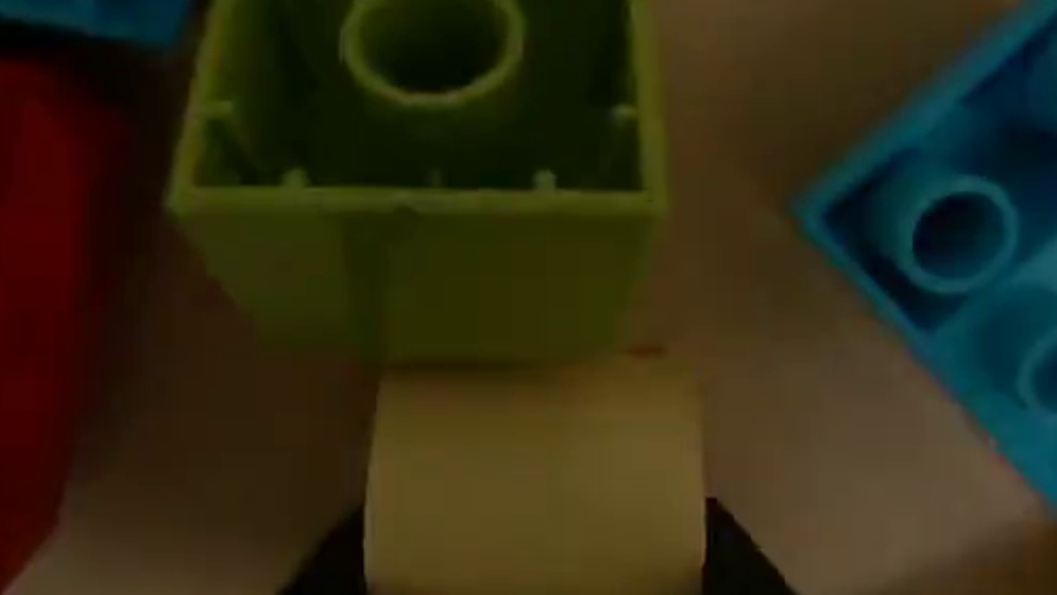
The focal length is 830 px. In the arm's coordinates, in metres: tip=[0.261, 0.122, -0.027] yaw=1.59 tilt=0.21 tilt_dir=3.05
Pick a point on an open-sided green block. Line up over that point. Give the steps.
Open-sided green block: at (417, 245)
Where the gripper would land: (534, 551)
Gap right in the image ≈ -0.008 m
Gap up in the image ≈ 0.043 m
Image right, in the arm's axes = (cos(yaw), sin(yaw)) = (cos(1.59), sin(1.59)) = (-0.019, 1.000)
Image up, in the arm's axes = (-sin(yaw), cos(yaw)) = (-1.000, -0.019)
Move = gap right * image right + gap up * image up = -0.008 * (-0.019, 1.000) + 0.043 * (-1.000, -0.019) = (-0.043, -0.009) m
Target = tip + move = (0.261, 0.122) + (-0.043, -0.009) = (0.218, 0.113) m
Distance to move = sqrt((-0.043)^2 + (-0.009)^2) = 0.044 m
Already lined up (within 0.02 m)? 0.044 >= 0.02, so no
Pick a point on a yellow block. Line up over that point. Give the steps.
Yellow block: at (534, 477)
Where the gripper would land: (534, 551)
Gap right in the image ≈ -0.001 m
Gap up in the image ≈ 0.019 m
Image right, in the arm's axes = (cos(yaw), sin(yaw)) = (cos(1.59), sin(1.59)) = (-0.019, 1.000)
Image up, in the arm's axes = (-sin(yaw), cos(yaw)) = (-1.000, -0.019)
Move = gap right * image right + gap up * image up = -0.001 * (-0.019, 1.000) + 0.019 * (-1.000, -0.019) = (-0.019, -0.001) m
Target = tip + move = (0.261, 0.122) + (-0.019, -0.001) = (0.242, 0.121) m
Distance to move = sqrt((-0.019)^2 + (-0.001)^2) = 0.019 m
Already lined up (within 0.02 m)? 0.019 < 0.02, so yes
